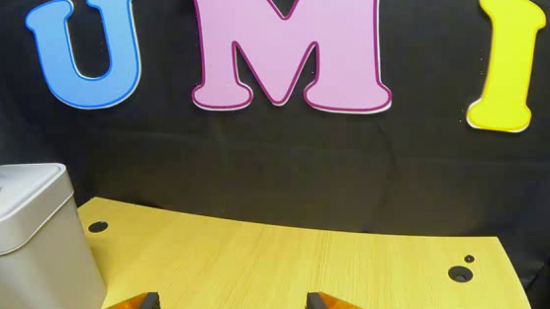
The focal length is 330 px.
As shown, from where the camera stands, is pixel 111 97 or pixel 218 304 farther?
pixel 111 97

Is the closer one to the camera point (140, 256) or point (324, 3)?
point (324, 3)

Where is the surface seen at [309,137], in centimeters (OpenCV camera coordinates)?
(6.3, -3.5, 57.5)

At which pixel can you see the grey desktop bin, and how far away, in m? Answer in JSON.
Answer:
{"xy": [22, 256], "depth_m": 0.272}

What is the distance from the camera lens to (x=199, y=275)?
0.564m

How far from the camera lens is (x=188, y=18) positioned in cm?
49.3

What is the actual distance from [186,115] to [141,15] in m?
0.244

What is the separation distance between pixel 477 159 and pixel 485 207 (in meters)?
0.151

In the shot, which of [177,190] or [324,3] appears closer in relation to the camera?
[324,3]

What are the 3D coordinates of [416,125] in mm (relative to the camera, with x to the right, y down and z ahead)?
(254, -59, 521)

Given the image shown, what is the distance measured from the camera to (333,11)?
447 mm

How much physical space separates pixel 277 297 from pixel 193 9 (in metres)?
0.598

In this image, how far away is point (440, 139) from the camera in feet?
1.719

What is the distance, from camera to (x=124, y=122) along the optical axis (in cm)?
63.4

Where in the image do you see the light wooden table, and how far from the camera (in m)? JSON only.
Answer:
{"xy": [279, 295], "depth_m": 0.521}

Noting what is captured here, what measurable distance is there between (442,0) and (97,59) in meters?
0.663

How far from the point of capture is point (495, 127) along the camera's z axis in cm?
48.4

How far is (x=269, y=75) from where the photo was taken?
1.712 ft

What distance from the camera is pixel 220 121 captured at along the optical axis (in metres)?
0.593
